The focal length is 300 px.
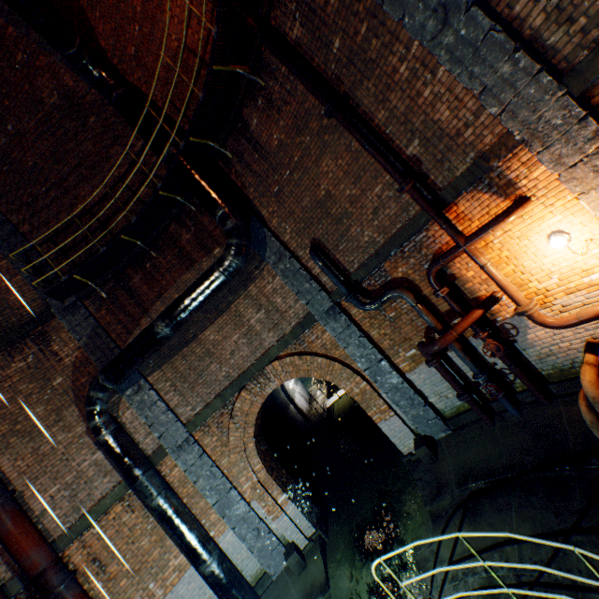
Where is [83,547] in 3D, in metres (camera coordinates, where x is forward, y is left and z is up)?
(6.88, 4.95, -5.69)

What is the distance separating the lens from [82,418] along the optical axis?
788 cm

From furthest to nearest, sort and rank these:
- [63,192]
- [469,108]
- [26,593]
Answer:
[63,192], [26,593], [469,108]

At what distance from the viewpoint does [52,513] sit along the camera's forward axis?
22.7ft

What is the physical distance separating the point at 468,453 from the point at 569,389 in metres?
2.43

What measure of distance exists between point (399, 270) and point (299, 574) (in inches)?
311

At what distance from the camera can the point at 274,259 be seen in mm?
7938

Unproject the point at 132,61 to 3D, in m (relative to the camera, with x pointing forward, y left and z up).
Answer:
(7.58, 4.23, 6.03)

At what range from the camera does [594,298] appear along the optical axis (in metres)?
4.77

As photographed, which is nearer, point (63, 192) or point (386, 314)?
point (386, 314)

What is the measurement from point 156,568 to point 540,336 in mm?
9994

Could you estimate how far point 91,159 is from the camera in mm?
8688

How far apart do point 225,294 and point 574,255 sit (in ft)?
25.0

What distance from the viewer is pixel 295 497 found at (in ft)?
28.4

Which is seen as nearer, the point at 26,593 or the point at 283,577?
the point at 26,593

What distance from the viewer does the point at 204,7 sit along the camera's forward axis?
17.3ft

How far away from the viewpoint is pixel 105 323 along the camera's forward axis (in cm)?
870

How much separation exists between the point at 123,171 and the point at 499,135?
366 inches

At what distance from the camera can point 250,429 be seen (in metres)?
8.57

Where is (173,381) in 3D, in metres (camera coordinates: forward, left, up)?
(8.61, 3.62, -2.35)

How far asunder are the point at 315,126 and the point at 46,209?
816 cm

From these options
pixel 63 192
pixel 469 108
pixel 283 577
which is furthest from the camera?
pixel 63 192
